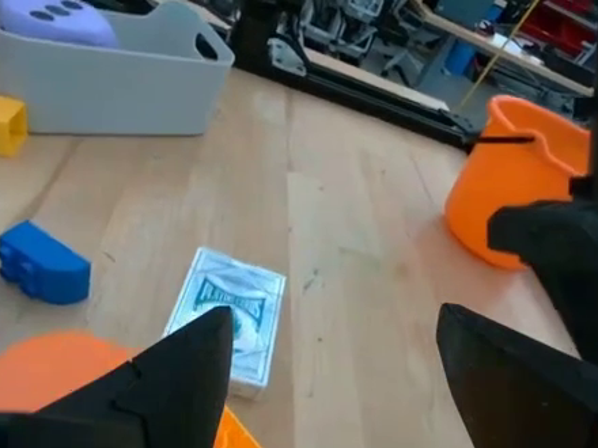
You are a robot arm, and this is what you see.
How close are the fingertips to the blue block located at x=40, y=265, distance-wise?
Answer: 19.5 centimeters
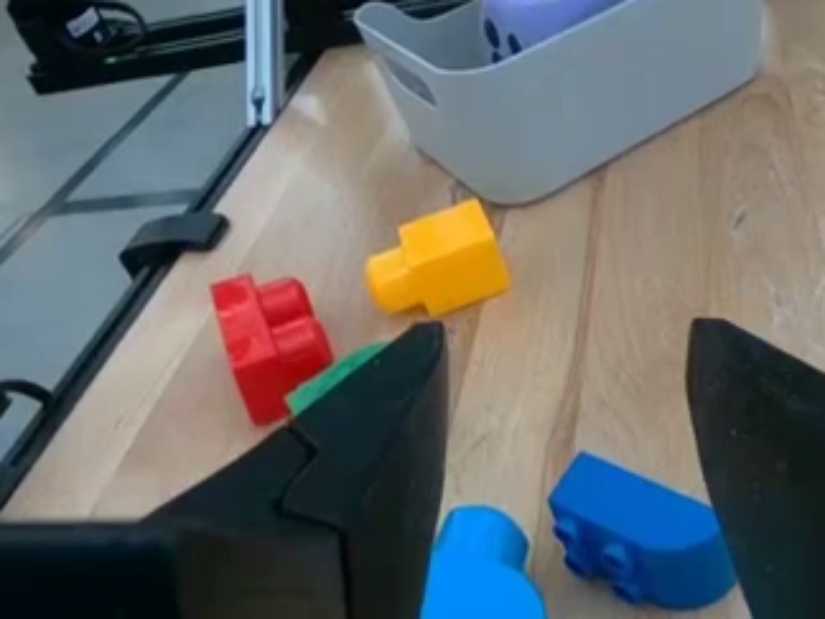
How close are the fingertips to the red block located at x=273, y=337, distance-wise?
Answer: 24.1 centimeters
